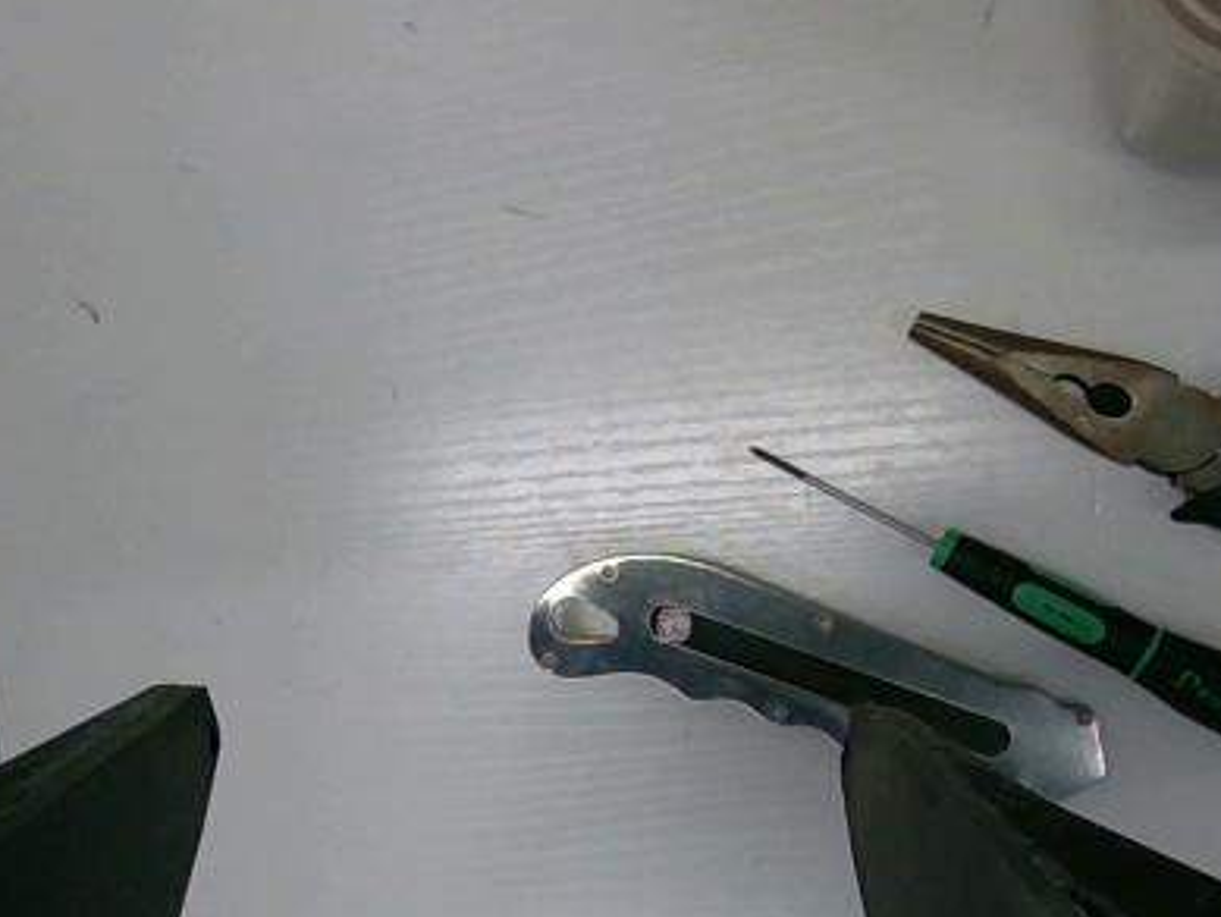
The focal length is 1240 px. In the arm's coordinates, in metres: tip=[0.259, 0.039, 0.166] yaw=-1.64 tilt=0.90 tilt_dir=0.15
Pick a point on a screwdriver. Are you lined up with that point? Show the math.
Screwdriver: pixel (1191, 676)
Going straight down, the gripper lands at: (705, 649)
Error right in the picture ≈ 0.105 m
Error up in the picture ≈ -0.003 m
Picture right, in the arm's axes = (cos(yaw), sin(yaw)) = (cos(-1.64), sin(-1.64)) = (-0.069, -0.998)
Picture up, in the arm's axes = (-sin(yaw), cos(yaw)) = (0.998, -0.069)
Move = error right × picture right + error up × picture up = 0.105 × (-0.069, -0.998) + (-0.003) × (0.998, -0.069) = (-0.010, -0.105) m
New position = tip + move = (0.259, 0.039) + (-0.010, -0.105) = (0.249, -0.066) m
Distance to move = √((-0.010)² + (-0.105)²) = 0.105 m
Lined up (within 0.02 m)? 0.105 ≥ 0.02, so no
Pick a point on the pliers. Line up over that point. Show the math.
Pliers: pixel (1128, 409)
Going straight down, the gripper lands at: (705, 649)
Error right in the picture ≈ 0.092 m
Error up in the picture ≈ 0.055 m
Picture right, in the arm's axes = (cos(yaw), sin(yaw)) = (cos(-1.64), sin(-1.64)) = (-0.069, -0.998)
Picture up, in the arm's axes = (-sin(yaw), cos(yaw)) = (0.998, -0.069)
Move = error right × picture right + error up × picture up = 0.092 × (-0.069, -0.998) + 0.055 × (0.998, -0.069) = (0.049, -0.096) m
New position = tip + move = (0.259, 0.039) + (0.049, -0.096) = (0.308, -0.057) m
Distance to move = √(0.049² + (-0.096)²) = 0.108 m
Lined up before the move (within 0.02 m)? 0.108 ≥ 0.02, so no
